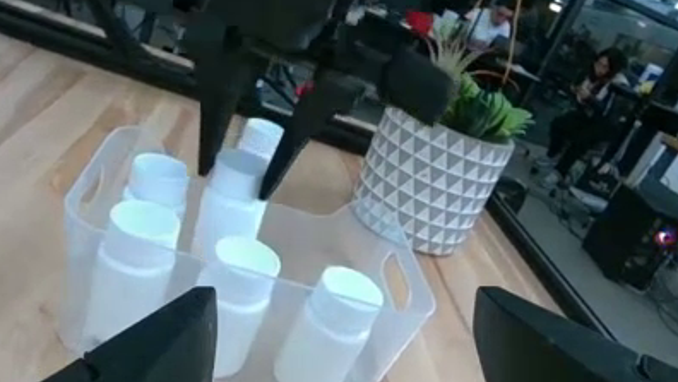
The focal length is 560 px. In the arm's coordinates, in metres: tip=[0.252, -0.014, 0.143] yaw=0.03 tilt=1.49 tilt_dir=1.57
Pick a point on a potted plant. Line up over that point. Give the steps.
Potted plant: at (434, 165)
Going straight down, the gripper lands: below the image
Offset right in the image ≈ 0.137 m
Offset up in the image ≈ 0.396 m
Image right, in the arm's axes = (cos(yaw), sin(yaw)) = (cos(0.03), sin(0.03)) = (1.000, 0.030)
Image up, in the arm's axes = (-sin(yaw), cos(yaw)) = (-0.030, 1.000)
Move = offset right × image right + offset up × image up = 0.137 × (1.000, 0.030) + 0.396 × (-0.030, 1.000) = (0.125, 0.400) m
Goal = tip + move = (0.252, -0.014) + (0.125, 0.400) = (0.377, 0.386) m
Distance to move = √(0.125² + 0.400²) = 0.419 m
Already lined up (within 0.02 m)? 0.419 ≥ 0.02, so no
